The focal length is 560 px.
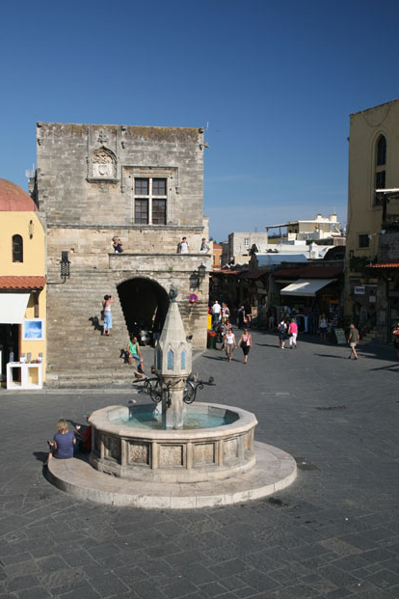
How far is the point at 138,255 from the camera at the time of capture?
25871mm

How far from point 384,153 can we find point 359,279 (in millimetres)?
7095

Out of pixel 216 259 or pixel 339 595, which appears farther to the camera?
pixel 216 259

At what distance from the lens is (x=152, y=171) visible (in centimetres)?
2690

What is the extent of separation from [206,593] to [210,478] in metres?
2.88

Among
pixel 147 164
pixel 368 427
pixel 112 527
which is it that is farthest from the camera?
pixel 147 164

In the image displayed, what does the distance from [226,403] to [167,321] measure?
19.3ft

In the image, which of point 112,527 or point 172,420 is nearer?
point 112,527

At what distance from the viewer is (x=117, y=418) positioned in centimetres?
1058

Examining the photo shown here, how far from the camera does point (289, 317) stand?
32981 millimetres

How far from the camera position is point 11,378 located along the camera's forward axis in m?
16.6

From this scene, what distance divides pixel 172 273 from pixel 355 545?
19.8 meters

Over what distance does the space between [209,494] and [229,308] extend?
140 feet

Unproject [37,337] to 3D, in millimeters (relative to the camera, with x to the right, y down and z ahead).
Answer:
(-5029, 1164, 17272)

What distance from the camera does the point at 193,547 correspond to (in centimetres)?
679

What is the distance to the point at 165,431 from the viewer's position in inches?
341

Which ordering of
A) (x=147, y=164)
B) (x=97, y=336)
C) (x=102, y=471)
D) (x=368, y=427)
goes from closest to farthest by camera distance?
(x=102, y=471) < (x=368, y=427) < (x=97, y=336) < (x=147, y=164)

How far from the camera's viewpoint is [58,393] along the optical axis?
16065mm

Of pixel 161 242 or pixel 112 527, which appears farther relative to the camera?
pixel 161 242

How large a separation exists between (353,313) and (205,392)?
1772 centimetres

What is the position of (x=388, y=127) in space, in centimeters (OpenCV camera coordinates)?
(1028, -931, 3088)

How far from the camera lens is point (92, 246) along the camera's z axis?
26845 millimetres

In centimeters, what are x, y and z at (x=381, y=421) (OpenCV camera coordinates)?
(426, 285, 1317)
